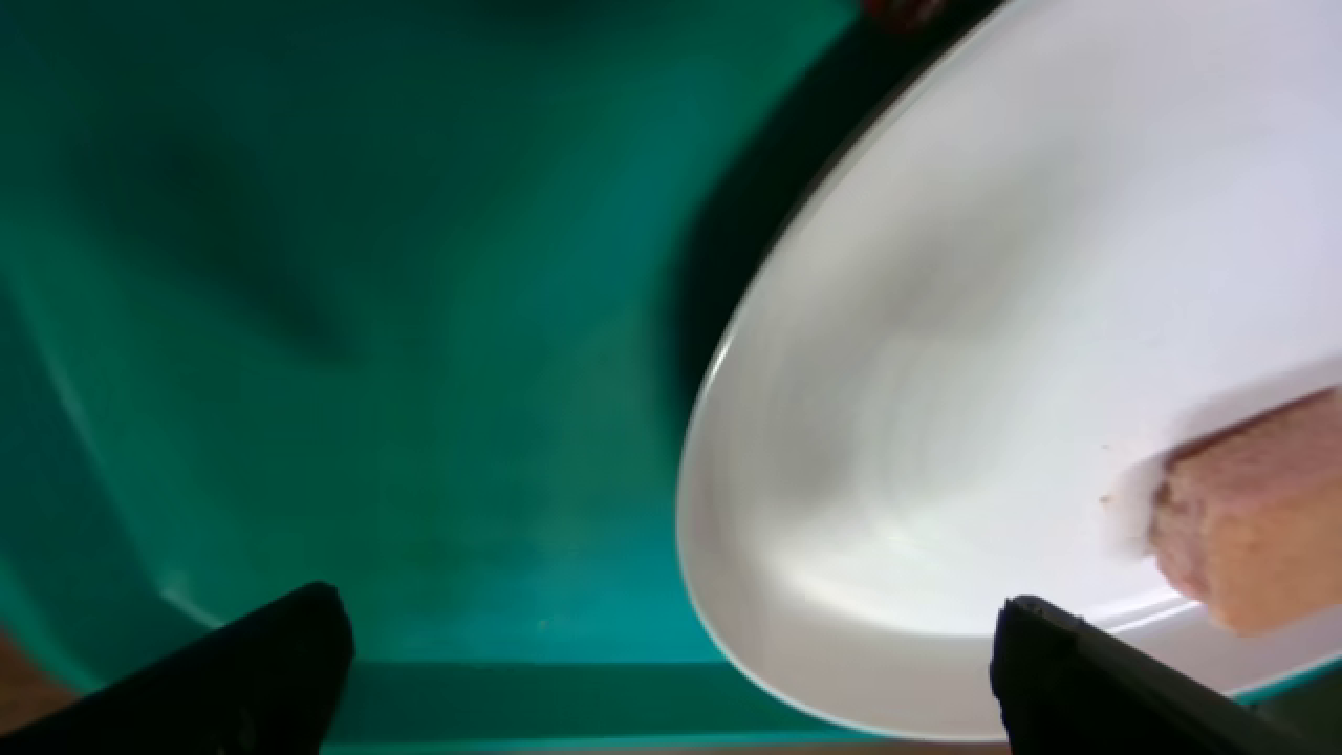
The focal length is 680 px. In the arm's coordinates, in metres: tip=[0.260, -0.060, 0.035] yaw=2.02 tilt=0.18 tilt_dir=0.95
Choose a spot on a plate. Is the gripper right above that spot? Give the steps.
Plate: pixel (1041, 300)
Spot straight below the gripper: (649, 435)
Offset right in the picture: about 0.066 m
Offset up in the picture: about 0.028 m
Picture right, in the arm's axes = (cos(yaw), sin(yaw)) = (cos(2.02), sin(2.02)) = (-0.434, 0.901)
Picture up, in the arm's axes = (-sin(yaw), cos(yaw)) = (-0.901, -0.434)
Move = offset right * picture right + offset up * picture up = 0.066 * (-0.434, 0.901) + 0.028 * (-0.901, -0.434) = (-0.054, 0.047) m
New position = tip + move = (0.260, -0.060) + (-0.054, 0.047) = (0.206, -0.013) m
Distance to move = sqrt((-0.054)^2 + 0.047^2) = 0.072 m
Lined up (within 0.02 m)? 0.072 >= 0.02, so no
